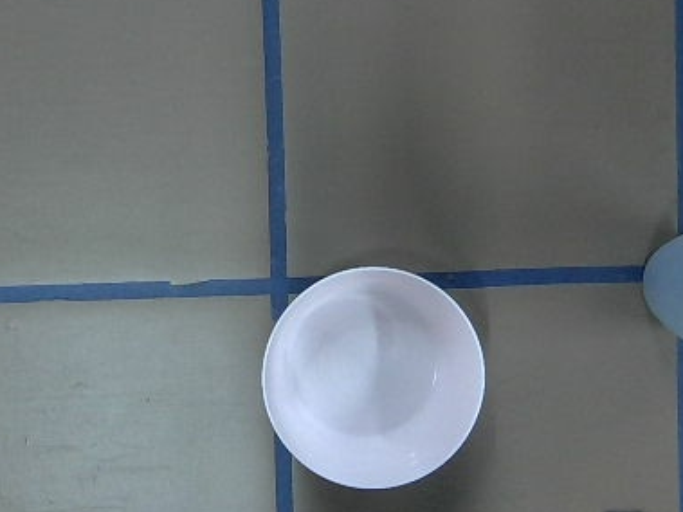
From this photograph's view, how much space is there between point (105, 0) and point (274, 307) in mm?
205

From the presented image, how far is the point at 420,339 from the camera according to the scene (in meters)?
0.490

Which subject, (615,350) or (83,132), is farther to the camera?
(615,350)

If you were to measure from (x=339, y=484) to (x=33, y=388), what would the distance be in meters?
0.189

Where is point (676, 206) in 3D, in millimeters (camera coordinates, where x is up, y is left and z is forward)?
(30, -197, 510)

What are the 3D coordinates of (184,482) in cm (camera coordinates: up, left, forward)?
(-13.4, 9.3, 49.1)

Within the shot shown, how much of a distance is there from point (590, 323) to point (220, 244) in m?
0.223

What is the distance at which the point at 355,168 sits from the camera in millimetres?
492

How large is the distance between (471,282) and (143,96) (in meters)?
0.221

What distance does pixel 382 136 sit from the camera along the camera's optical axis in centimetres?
49.2

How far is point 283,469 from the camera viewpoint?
0.496 m

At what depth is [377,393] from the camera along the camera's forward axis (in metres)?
0.496

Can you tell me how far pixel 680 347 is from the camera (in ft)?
1.686

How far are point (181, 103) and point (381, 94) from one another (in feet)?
0.385

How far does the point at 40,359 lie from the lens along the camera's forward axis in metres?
0.481

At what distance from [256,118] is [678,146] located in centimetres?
24.9

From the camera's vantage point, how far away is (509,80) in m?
0.497

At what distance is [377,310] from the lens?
491mm

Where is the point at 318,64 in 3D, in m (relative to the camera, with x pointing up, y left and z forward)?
(0.112, 0.014, 0.487)
